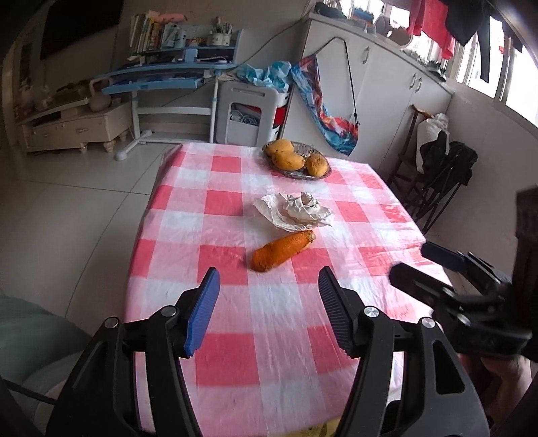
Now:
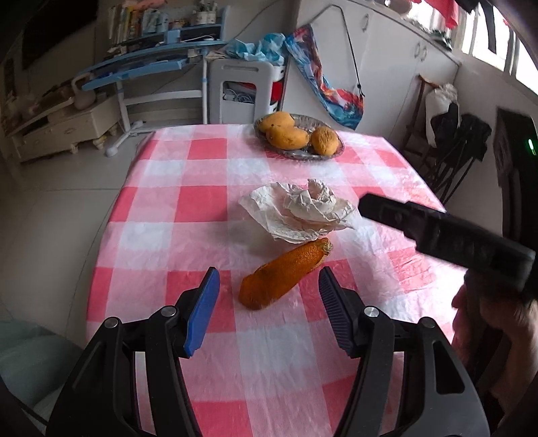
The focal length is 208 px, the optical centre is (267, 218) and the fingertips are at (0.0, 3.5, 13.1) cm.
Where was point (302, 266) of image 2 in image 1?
[294, 245]
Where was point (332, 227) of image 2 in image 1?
[315, 223]
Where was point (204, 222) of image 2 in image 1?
[226, 215]
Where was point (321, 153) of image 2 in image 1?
[313, 175]
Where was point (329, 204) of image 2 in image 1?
[314, 208]
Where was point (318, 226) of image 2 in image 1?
[306, 223]
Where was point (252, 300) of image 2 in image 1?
[260, 264]
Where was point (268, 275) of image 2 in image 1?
[271, 248]
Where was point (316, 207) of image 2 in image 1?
[305, 209]
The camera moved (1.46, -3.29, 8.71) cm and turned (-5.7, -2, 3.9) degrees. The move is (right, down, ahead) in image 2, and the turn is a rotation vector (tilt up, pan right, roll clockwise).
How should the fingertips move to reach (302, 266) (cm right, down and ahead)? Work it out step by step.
Match in image 1: (294, 245)
Lens distortion: small
Without the rotation = (294, 245) rotated by (5.7, 2, -3.9) degrees = (302, 222)
Disparity in y = 222 - 266 = -44 px
Pixels from centre = 222 - 218 = 4 px
Depth = (focal length × move down - pixels from centre × move ahead) / disparity = (208 × (-3.29) - 4 × 8.71) / (-44) = (-684.32 - 34.84) / (-44) = -719.16 / (-44) = 16.3 cm
Right of the camera = (x - centre x) × depth / focal length = (302 - 267) × 16.3 / 208 = 2.7 cm
Down from the camera = (y - centre y) × depth / focal length = (266 - 218) × 16.3 / 208 = 3.8 cm
From the fingertips = (right, down, depth) - fingertips = (2.7, 3.8, 16.3) - (0.0, 3.5, 13.1) = (2.7, 0.3, 3.2) cm
If I closed now, would that point be between the fingertips? no
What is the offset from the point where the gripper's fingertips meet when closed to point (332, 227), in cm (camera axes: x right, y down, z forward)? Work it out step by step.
Match in image 1: (315, 223)
Lens distortion: small
Without the rotation = (315, 223) rotated by (5.7, 2, -3.9) degrees = (322, 199)
Disparity in y = 199 - 227 = -28 px
Pixels from centre = 199 - 218 = -19 px
Depth = (focal length × move down - pixels from centre × move ahead) / disparity = (208 × (-3.29) - (-19) × 8.71) / (-28) = (-684.32 - (-165.49)) / (-28) = -518.83 / (-28) = 18.5 cm
Right of the camera ≈ 6.0 cm
Down from the camera ≈ 0.8 cm
From the fingertips = (right, down, depth) - fingertips = (6.0, 0.8, 18.5) - (0.0, 3.5, 13.1) = (6.0, -2.7, 5.4) cm
If I closed now, would that point be between the fingertips? no
